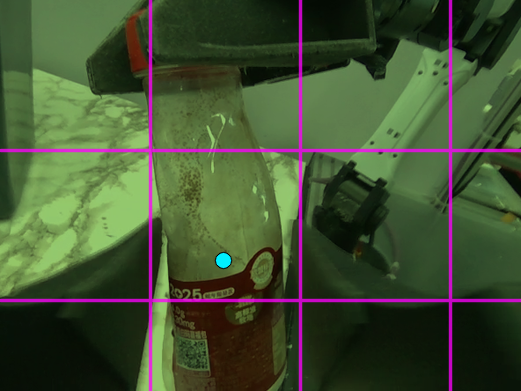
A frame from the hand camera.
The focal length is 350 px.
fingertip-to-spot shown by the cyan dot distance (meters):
0.036
